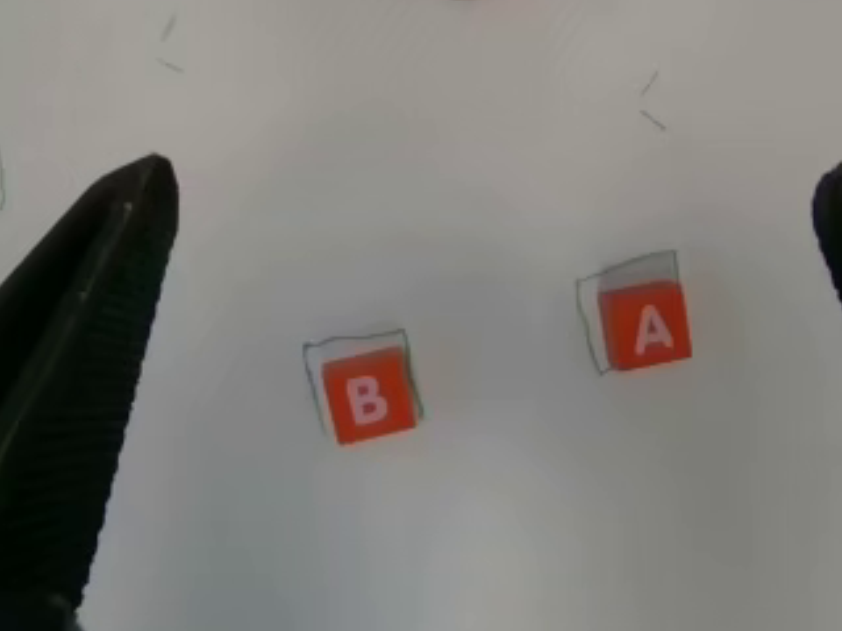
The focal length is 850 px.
- Please work out how wide the orange block at (645, 327) is. Measure in centimetres.
= 3.2
